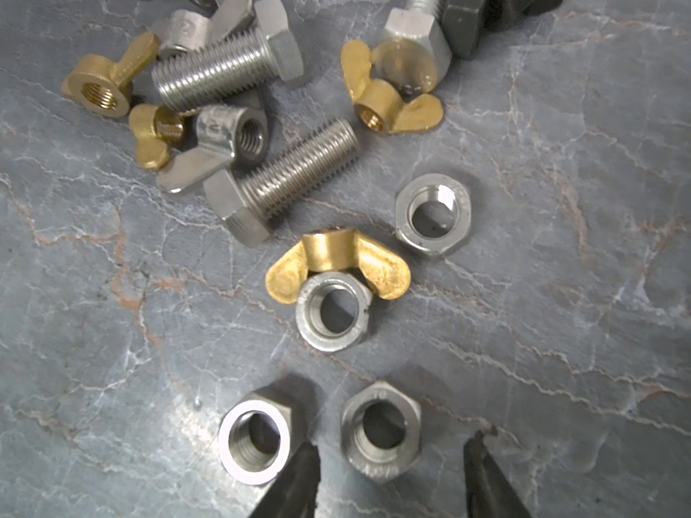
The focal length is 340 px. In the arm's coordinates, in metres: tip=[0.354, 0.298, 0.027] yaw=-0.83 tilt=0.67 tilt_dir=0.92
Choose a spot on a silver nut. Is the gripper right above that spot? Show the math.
Silver nut: at (382, 415)
Spot straight below the gripper: (389, 445)
Offset right in the picture ≈ -0.002 m
Offset up in the picture ≈ 0.008 m
Picture right, in the arm's axes = (cos(yaw), sin(yaw)) = (cos(-0.83), sin(-0.83)) = (0.675, -0.738)
Picture up, in the arm's axes = (-sin(yaw), cos(yaw)) = (0.738, 0.675)
Move = offset right * picture right + offset up * picture up = -0.002 * (0.675, -0.738) + 0.008 * (0.738, 0.675) = (0.005, 0.007) m
Target = tip + move = (0.354, 0.298) + (0.005, 0.007) = (0.359, 0.305) m
Distance to move = sqrt(0.005^2 + 0.007^2) = 0.009 m
Lined up (within 0.02 m)? 0.009 < 0.02, so yes
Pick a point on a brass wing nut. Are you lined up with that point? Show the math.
Brass wing nut: at (332, 249)
Spot straight below the gripper: (389, 445)
Offset right in the picture ≈ -0.015 m
Offset up in the picture ≈ 0.057 m
Picture right, in the arm's axes = (cos(yaw), sin(yaw)) = (cos(-0.83), sin(-0.83)) = (0.675, -0.738)
Picture up, in the arm's axes = (-sin(yaw), cos(yaw)) = (0.738, 0.675)
Move = offset right * picture right + offset up * picture up = -0.015 * (0.675, -0.738) + 0.057 * (0.738, 0.675) = (0.032, 0.050) m
Target = tip + move = (0.354, 0.298) + (0.032, 0.050) = (0.386, 0.348) m
Distance to move = sqrt(0.032^2 + 0.050^2) = 0.059 m
Lined up (within 0.02 m)? 0.059 >= 0.02, so no
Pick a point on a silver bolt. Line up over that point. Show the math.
Silver bolt: at (245, 199)
Spot straight below the gripper: (389, 445)
Offset right in the picture ≈ -0.041 m
Offset up in the picture ≈ 0.071 m
Picture right, in the arm's axes = (cos(yaw), sin(yaw)) = (cos(-0.83), sin(-0.83)) = (0.675, -0.738)
Picture up, in the arm's axes = (-sin(yaw), cos(yaw)) = (0.738, 0.675)
Move = offset right * picture right + offset up * picture up = -0.041 * (0.675, -0.738) + 0.071 * (0.738, 0.675) = (0.025, 0.078) m
Target = tip + move = (0.354, 0.298) + (0.025, 0.078) = (0.379, 0.376) m
Distance to move = sqrt(0.025^2 + 0.078^2) = 0.082 m
Lined up before the move (within 0.02 m)? 0.082 >= 0.02, so no
